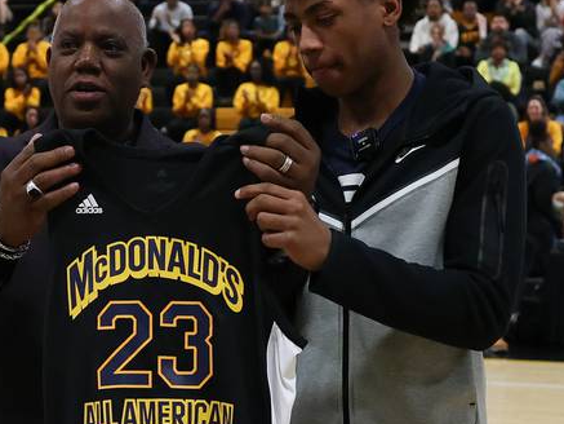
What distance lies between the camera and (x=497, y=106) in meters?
2.05

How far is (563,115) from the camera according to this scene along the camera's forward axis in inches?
515

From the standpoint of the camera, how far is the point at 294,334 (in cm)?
204

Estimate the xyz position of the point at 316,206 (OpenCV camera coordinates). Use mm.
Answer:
(57, -9, 2070)

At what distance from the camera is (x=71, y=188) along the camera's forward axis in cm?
204

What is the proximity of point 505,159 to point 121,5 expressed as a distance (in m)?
0.77

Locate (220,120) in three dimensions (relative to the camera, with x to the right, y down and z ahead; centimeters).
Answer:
(-72, -106, 1478)

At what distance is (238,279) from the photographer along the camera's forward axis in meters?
2.11

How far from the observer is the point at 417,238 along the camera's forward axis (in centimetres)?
200

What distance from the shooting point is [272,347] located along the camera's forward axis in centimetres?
209

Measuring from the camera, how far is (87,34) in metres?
2.26

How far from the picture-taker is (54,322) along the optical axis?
212 cm

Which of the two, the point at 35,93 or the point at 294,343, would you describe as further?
the point at 35,93

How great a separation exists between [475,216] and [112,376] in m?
0.64

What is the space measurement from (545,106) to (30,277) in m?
10.9

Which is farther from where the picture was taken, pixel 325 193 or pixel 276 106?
pixel 276 106

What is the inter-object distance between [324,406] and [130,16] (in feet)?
2.63

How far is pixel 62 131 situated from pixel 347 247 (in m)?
0.54

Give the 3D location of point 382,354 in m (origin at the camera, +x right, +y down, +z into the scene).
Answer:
(0.16, 0.23, 2.02)

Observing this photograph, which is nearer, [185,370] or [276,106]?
[185,370]

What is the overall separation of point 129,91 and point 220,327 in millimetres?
496
